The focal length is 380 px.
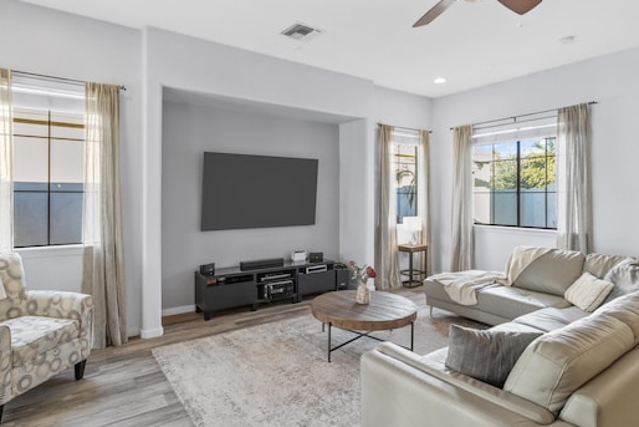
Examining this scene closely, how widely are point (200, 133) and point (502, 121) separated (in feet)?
13.9

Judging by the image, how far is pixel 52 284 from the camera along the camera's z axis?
351cm

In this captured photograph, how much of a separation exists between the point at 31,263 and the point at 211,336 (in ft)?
5.82

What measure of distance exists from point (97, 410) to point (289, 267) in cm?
277

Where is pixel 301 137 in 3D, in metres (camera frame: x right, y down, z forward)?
(-0.27, -1.11, 5.58)

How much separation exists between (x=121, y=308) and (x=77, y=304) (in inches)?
31.4

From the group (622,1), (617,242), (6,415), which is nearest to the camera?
(6,415)

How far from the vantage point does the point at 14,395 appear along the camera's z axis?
2.37 m

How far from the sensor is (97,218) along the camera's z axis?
3.62 metres

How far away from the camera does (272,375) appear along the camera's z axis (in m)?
3.05

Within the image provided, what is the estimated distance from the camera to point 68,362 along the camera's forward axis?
278 centimetres

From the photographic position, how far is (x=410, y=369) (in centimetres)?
177

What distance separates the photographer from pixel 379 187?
5834 millimetres

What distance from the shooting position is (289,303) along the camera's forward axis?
16.7 feet

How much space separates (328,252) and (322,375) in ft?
9.71

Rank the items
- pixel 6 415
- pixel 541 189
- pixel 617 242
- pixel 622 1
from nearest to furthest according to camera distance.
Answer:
1. pixel 6 415
2. pixel 622 1
3. pixel 617 242
4. pixel 541 189

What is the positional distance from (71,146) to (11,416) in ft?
8.02

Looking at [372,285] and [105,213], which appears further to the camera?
[372,285]

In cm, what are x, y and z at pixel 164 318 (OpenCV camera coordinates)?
(-182, 122, 446)

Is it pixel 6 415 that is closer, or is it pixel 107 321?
pixel 6 415

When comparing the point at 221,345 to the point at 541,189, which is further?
the point at 541,189

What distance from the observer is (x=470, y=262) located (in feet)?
19.4

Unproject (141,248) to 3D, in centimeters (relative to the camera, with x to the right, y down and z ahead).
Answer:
(-184, 36, 390)
